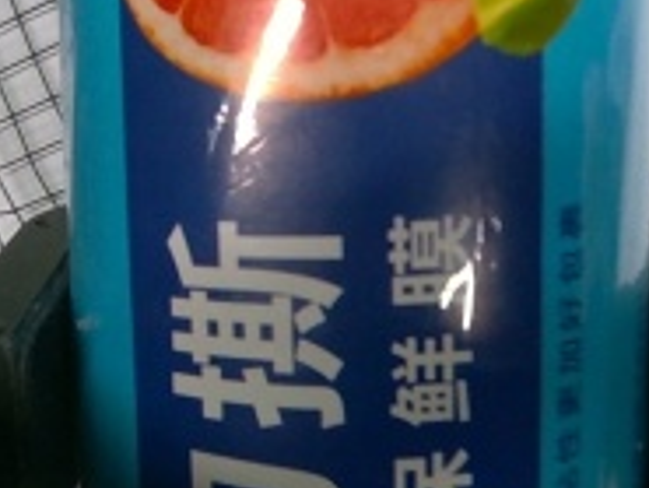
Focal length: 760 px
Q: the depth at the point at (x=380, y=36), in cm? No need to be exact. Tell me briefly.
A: That's 5 cm.
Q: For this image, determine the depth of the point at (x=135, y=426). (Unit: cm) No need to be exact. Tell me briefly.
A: Looks like 6 cm.
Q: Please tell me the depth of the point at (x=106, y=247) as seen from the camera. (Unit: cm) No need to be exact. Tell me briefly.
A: Maybe 6 cm.
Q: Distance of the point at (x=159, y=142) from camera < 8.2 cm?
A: Yes.
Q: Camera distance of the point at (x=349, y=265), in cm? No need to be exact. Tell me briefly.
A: Roughly 6 cm.
